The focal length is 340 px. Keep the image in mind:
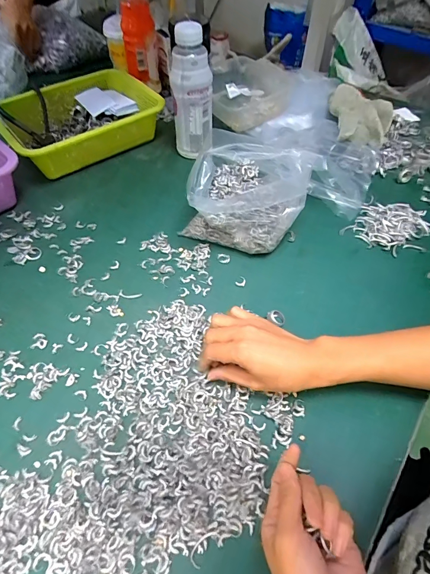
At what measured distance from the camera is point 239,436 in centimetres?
34.1

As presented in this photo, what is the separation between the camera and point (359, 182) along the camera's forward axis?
568mm

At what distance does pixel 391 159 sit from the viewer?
24.23 inches

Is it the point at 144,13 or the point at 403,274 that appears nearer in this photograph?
the point at 403,274

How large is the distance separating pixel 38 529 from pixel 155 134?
63.0 cm

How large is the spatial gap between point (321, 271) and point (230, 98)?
0.499 meters

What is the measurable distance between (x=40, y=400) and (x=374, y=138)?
662 millimetres

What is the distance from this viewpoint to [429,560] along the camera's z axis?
235mm

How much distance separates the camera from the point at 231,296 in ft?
1.481

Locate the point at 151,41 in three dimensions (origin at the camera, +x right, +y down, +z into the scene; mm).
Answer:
(-133, -514, 719)

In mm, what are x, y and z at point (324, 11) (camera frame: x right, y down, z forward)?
(227, -569, 711)

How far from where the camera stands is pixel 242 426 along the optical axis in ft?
1.140

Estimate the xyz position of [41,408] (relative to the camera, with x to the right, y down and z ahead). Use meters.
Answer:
(-0.183, 0.128, 0.363)

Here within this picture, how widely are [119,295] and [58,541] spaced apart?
0.260m

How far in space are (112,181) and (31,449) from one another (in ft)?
1.426

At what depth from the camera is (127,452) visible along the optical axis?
13.22 inches

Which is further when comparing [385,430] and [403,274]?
[403,274]

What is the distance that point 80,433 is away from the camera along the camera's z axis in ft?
1.141

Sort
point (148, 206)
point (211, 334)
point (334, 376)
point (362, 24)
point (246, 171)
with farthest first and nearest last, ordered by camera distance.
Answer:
point (362, 24), point (148, 206), point (246, 171), point (211, 334), point (334, 376)

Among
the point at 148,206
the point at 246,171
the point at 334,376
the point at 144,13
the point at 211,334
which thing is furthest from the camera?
the point at 144,13

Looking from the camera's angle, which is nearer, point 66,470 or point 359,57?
point 66,470

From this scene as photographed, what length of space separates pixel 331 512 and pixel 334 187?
45.5cm

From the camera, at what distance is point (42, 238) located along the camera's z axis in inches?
20.23
